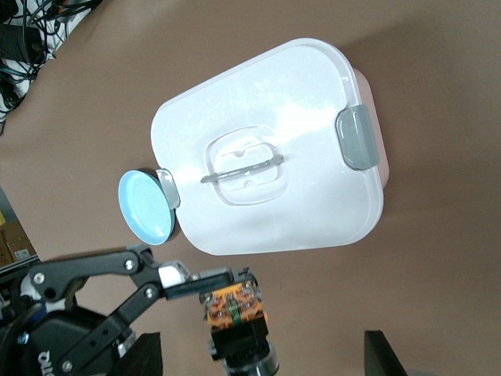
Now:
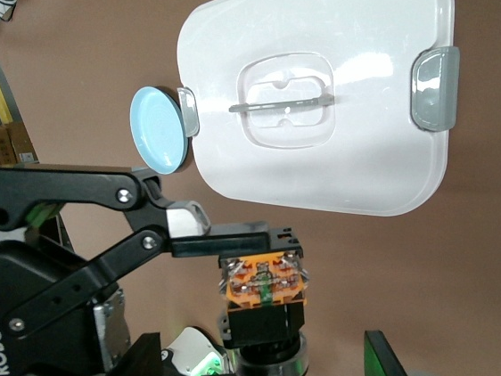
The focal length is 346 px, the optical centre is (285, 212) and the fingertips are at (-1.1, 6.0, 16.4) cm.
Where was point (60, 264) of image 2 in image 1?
[90, 320]
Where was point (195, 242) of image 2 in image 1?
[180, 288]
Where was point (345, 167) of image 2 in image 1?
[304, 211]
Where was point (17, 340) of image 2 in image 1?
out of view
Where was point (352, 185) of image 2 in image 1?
[313, 224]
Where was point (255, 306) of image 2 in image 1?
[229, 325]
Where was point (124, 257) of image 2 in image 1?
[134, 305]
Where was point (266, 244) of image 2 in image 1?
[228, 280]
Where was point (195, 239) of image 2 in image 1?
[180, 285]
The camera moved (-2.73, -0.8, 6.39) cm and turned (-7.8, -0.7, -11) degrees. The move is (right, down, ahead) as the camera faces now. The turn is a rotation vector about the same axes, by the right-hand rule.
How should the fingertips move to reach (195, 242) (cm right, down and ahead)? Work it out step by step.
Same point in image 1: (180, 288)
Lens distortion: small
Corrected for the turn = (180, 288) rotated by (7.8, 0.7, 11) degrees = (178, 219)
Parallax in y = 219 - 242 = -23 px
Pixels from centre = 219 - 212 = 7 px
Depth = (focal length * move down - pixels from centre * move ahead) / parallax = (346 * (-0.8) - 7 * 6.39) / (-23) = (-276.8 - 44.73) / (-23) = -321.53 / (-23) = 14.0 cm
Right of the camera = (x - centre x) * depth / focal length = (195 - 285) * 14.0 / 346 = -3.6 cm
Down from the camera = (y - centre y) * depth / focal length = (242 - 212) * 14.0 / 346 = 1.2 cm
From the fingertips = (right, down, depth) - fingertips = (-3.6, 1.2, 14.0) - (-1.1, 6.0, 16.4) = (-2.5, -4.8, -2.4) cm
Is that point where the fingertips would close? no
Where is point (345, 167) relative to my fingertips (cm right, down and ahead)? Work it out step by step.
Same point in image 1: (304, 211)
Lens distortion: small
Corrected for the turn = (304, 211) rotated by (7.8, 0.7, 11) degrees = (313, 168)
Parallax in x = 313 - 345 = -32 px
Pixels from centre = 313 - 285 = 28 px
Depth = (focal length * move right - pixels from centre * move ahead) / parallax = (346 * (-2.73) - 28 * 6.39) / (-32) = (-944.58 - 178.92) / (-32) = -1123.5 / (-32) = 35.1 cm
Right of the camera = (x - centre x) * depth / focal length = (345 - 285) * 35.1 / 346 = 6.1 cm
Down from the camera = (y - centre y) * depth / focal length = (167 - 212) * 35.1 / 346 = -4.6 cm
From the fingertips = (right, down, depth) - fingertips = (6.1, -4.6, 35.1) - (-1.1, 6.0, 16.4) = (7.2, -10.6, 18.7) cm
Is that point where the fingertips would close? no
